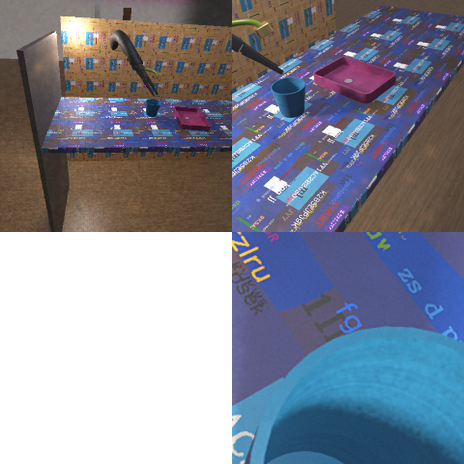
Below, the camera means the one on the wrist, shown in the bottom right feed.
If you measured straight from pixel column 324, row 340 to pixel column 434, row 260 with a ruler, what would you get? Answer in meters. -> From pixel column 324, row 340 to pixel column 434, row 260 it is 0.074 meters.
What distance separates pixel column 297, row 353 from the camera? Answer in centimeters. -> The estimated depth of pixel column 297, row 353 from the camera is 21.7 centimeters.
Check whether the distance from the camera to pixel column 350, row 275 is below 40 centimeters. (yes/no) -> Yes.
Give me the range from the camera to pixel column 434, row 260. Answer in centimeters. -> The distance from the camera to pixel column 434, row 260 is 26.7 centimeters.
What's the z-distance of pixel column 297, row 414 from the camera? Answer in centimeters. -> The z-distance from the camera to pixel column 297, row 414 is 15.7 centimeters.
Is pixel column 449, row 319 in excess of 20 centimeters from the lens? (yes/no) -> Yes.
